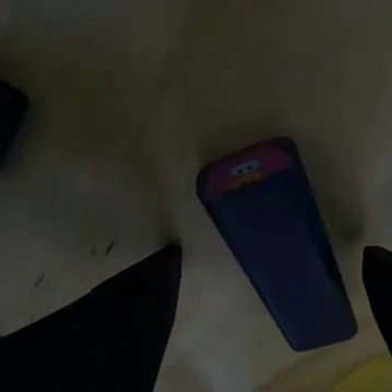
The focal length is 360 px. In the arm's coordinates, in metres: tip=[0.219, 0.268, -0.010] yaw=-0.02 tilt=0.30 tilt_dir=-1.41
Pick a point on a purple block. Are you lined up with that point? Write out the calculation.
Purple block: pixel (274, 240)
Where the gripper would land: (273, 258)
Gap right in the image ≈ -0.002 m
Gap up in the image ≈ 0.019 m
Image right, in the arm's axes = (cos(yaw), sin(yaw)) = (cos(-0.02), sin(-0.02)) = (1.000, -0.020)
Image up, in the arm's axes = (-sin(yaw), cos(yaw)) = (0.020, 1.000)
Move = gap right × image right + gap up × image up = -0.002 × (1.000, -0.020) + 0.019 × (0.020, 1.000) = (-0.002, 0.019) m
New position = tip + move = (0.219, 0.268) + (-0.002, 0.019) = (0.217, 0.287) m
Length of the move = √((-0.002)² + 0.019²) = 0.019 m
Lined up (within 0.02 m)? 0.019 < 0.02, so yes
